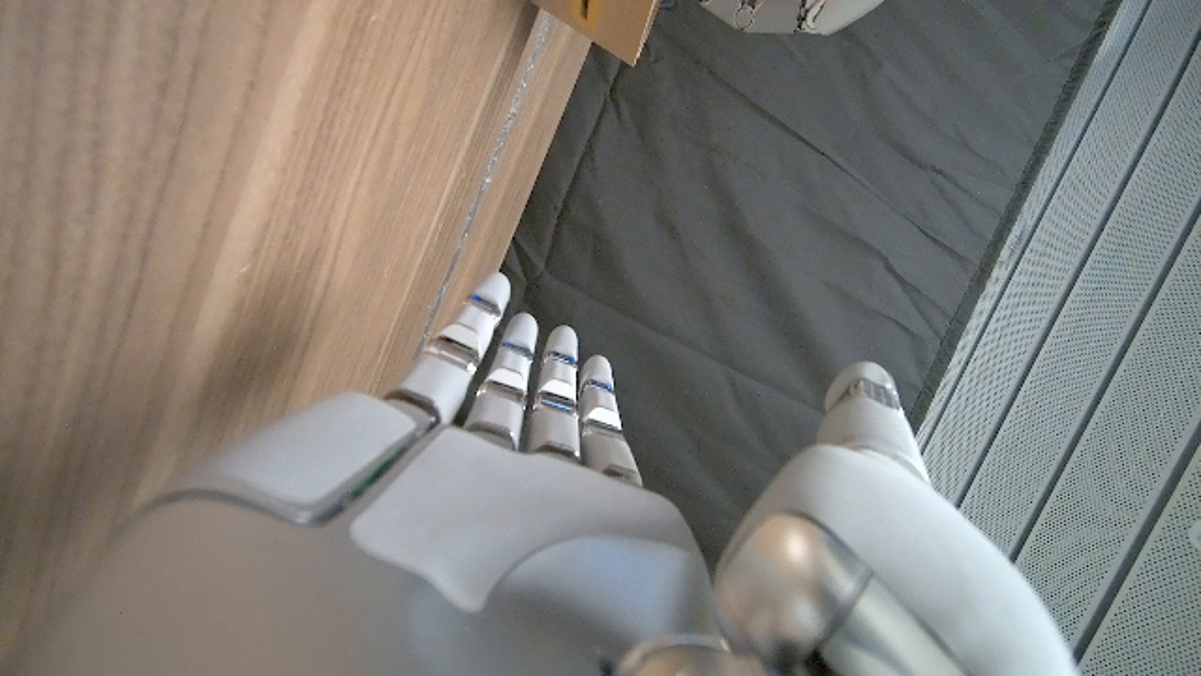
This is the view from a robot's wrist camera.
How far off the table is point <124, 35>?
Roughly 0.0 cm.
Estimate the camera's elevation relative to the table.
Roughly 11.0 cm.
